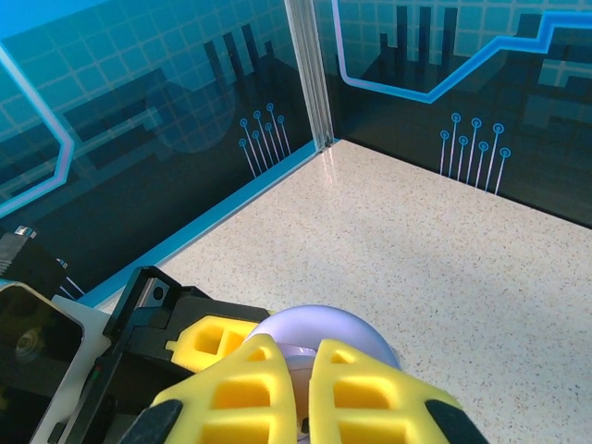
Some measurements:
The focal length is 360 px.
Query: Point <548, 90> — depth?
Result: Estimated at 49.5 cm.
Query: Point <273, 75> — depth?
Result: It's roughly 77.0 cm from the lens.
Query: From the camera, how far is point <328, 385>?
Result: The depth is 6.8 cm.
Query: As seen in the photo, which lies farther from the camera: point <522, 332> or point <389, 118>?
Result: Point <389, 118> is more distant.
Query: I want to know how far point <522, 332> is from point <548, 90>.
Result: roughly 33.2 cm
